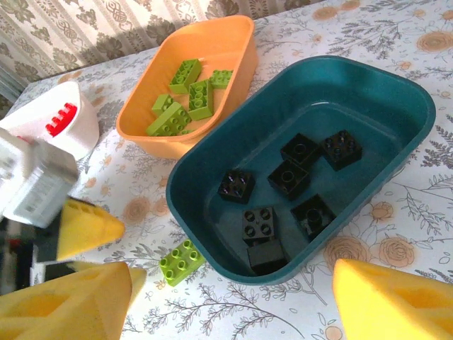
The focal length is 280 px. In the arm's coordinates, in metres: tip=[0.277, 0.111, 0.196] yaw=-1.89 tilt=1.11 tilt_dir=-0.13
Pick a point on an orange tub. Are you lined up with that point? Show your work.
Orange tub: at (221, 42)
Where the gripper would land if lowered straight down: (306, 333)
Error right in the image ≈ -0.060 m
Error up in the image ≈ 0.419 m
Image right, in the arm's axes = (cos(yaw), sin(yaw)) = (cos(-1.89), sin(-1.89)) = (-0.314, -0.949)
Image up, in the arm's axes = (-sin(yaw), cos(yaw)) = (0.949, -0.314)
Move = error right × image right + error up × image up = -0.060 × (-0.314, -0.949) + 0.419 × (0.949, -0.314) = (0.416, -0.075) m
Target = tip + move = (0.277, 0.111) + (0.416, -0.075) = (0.693, 0.036) m
Distance to move = √(0.416² + (-0.075)²) = 0.423 m
Lined up (within 0.02 m)? 0.423 ≥ 0.02, so no
